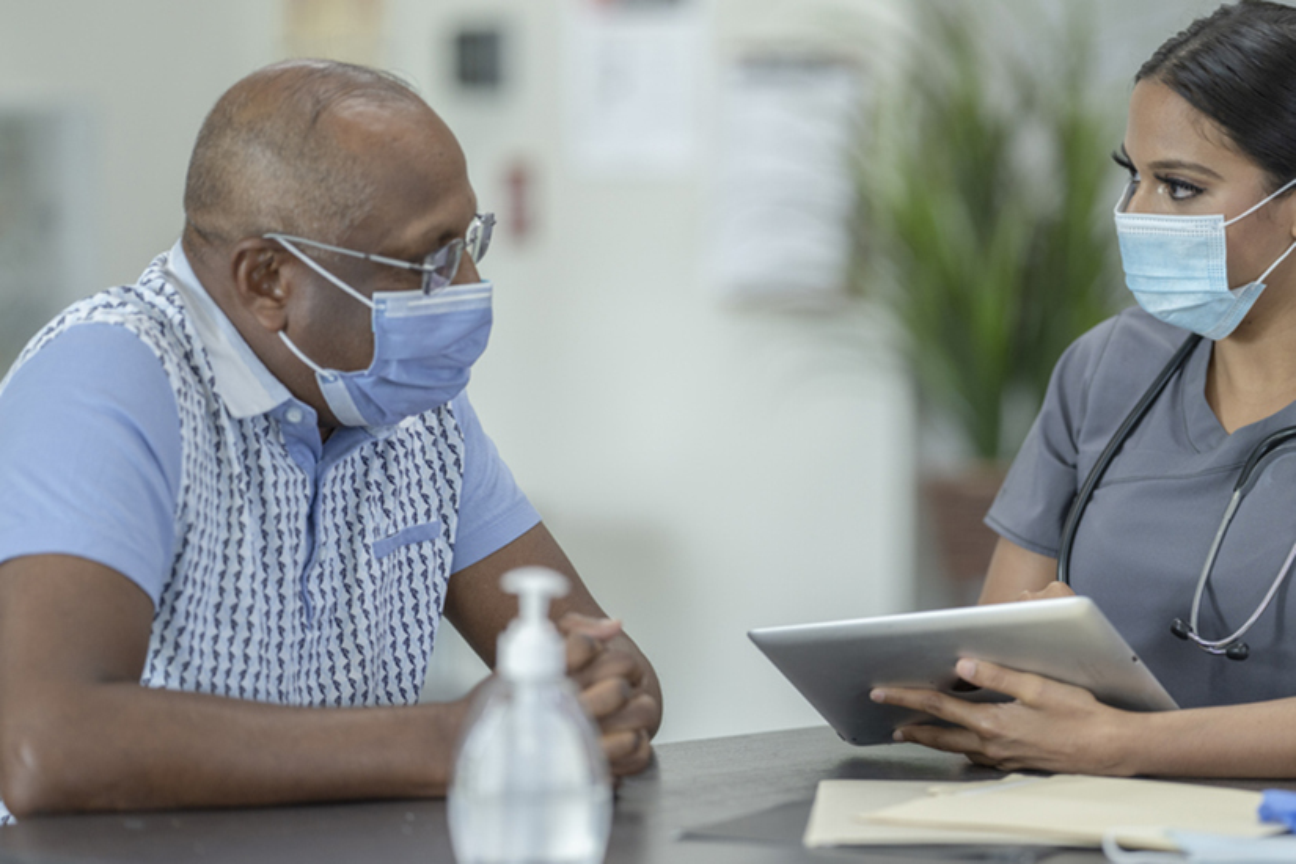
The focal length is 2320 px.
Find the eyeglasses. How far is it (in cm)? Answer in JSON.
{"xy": [434, 261], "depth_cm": 154.5}
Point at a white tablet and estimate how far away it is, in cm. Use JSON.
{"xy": [940, 648], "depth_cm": 145.1}
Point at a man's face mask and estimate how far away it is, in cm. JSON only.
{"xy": [409, 335], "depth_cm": 155.0}
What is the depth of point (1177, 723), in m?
1.462
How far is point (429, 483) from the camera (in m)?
1.654
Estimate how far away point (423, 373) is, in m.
1.565
